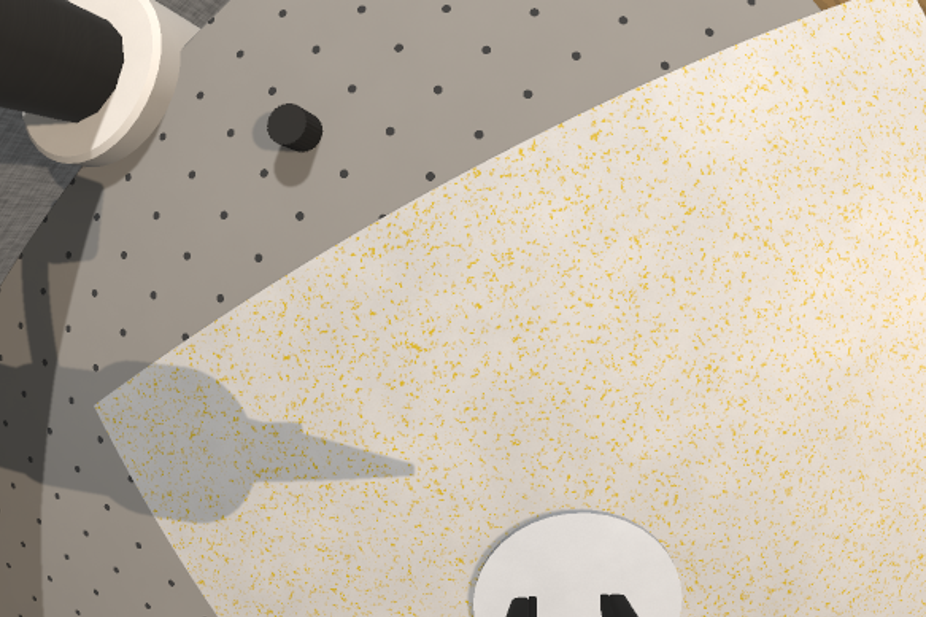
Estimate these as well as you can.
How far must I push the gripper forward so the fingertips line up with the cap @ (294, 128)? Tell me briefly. Around 84 mm to go.
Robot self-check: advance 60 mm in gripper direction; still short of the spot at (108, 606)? yes
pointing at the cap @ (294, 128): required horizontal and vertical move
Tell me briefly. Move the gripper 104 mm left and 150 mm up.
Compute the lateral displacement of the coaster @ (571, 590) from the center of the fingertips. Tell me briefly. 9 mm right or so.
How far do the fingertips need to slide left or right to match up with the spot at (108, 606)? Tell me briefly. Looks like 247 mm left.
